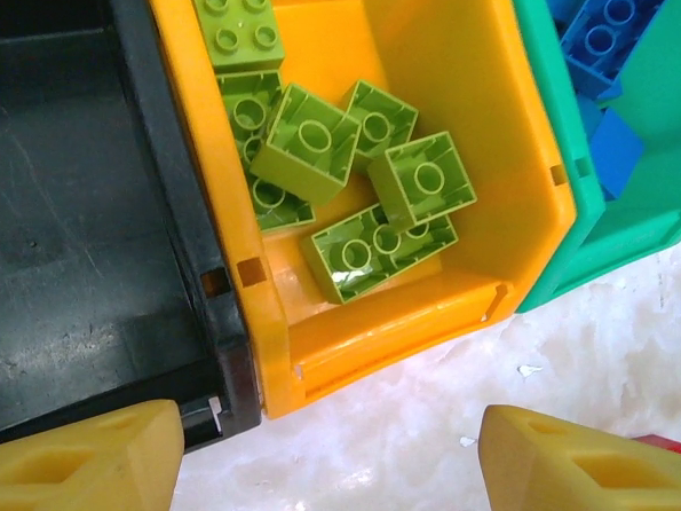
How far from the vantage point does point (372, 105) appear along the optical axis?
0.660 feet

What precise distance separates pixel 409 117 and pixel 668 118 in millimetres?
138

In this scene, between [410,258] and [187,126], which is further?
[410,258]

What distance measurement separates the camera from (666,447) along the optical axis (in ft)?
0.850

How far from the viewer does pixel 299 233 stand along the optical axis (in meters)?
0.204

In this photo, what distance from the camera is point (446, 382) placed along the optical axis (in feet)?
0.755

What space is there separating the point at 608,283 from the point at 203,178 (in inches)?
9.95

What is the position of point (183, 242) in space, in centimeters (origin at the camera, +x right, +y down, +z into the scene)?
(-4.1, -0.3, 11.5)

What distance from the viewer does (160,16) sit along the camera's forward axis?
0.116m

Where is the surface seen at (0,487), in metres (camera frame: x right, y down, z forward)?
(-0.045, 0.031, 0.058)

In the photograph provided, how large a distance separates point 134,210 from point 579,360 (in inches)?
9.82

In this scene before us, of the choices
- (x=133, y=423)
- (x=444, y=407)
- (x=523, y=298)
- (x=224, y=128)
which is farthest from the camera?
(x=444, y=407)

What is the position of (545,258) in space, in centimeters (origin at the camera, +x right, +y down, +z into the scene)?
(7.9, 0.1, 17.5)

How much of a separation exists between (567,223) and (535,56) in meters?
0.060

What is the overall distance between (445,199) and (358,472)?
13.2cm

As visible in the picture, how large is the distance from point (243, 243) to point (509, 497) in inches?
3.26

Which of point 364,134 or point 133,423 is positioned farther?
point 364,134

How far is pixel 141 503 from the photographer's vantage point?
74mm

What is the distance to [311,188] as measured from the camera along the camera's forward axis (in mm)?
170

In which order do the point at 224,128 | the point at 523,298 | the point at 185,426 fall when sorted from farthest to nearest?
the point at 523,298
the point at 185,426
the point at 224,128

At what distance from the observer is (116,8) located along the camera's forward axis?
11.4 cm

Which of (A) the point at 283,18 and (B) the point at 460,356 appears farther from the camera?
(B) the point at 460,356

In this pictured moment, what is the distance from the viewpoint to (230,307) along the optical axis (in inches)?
4.64
